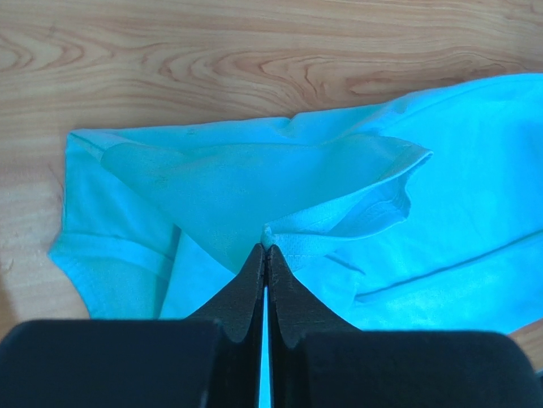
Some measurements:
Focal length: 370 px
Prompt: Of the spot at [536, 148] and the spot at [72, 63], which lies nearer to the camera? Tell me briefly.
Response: Closer: the spot at [72, 63]

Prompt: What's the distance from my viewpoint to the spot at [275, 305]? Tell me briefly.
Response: Around 8.6 centimeters.

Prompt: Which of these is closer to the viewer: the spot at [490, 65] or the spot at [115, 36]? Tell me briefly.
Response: The spot at [115, 36] sits closer.

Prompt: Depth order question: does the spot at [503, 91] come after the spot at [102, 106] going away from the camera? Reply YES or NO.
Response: YES

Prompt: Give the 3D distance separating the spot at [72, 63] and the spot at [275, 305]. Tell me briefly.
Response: 23.0 centimeters

